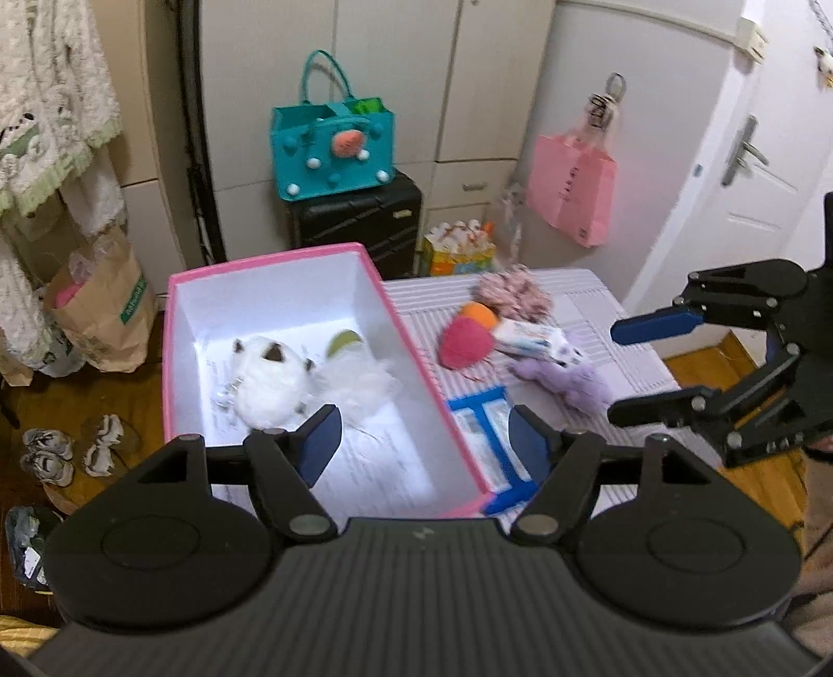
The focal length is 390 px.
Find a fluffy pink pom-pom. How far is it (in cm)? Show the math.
Pixel: (510, 292)
Edge pixels: (486, 274), (547, 315)
Apparent span = sqrt((547 - 486)^2 + (315 - 274)^2) = 73 px
True span: about 9.5 cm
Depth = focal length * true span / apparent span = 390 * 9.5 / 73 = 50.8 cm
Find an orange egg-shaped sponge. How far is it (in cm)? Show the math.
Pixel: (475, 311)
Edge pixels: (464, 305), (497, 323)
Apparent span = sqrt((497 - 464)^2 + (323 - 305)^2) = 38 px
True span: about 4.6 cm
Depth = focal length * true span / apparent span = 390 * 4.6 / 38 = 47.2 cm
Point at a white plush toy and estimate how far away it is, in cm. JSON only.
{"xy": [270, 374], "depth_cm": 31.4}
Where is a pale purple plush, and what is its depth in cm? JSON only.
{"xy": [582, 389], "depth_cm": 39.8}
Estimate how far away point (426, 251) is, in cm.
139.9
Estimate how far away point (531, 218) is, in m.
1.273
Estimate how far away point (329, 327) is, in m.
0.441
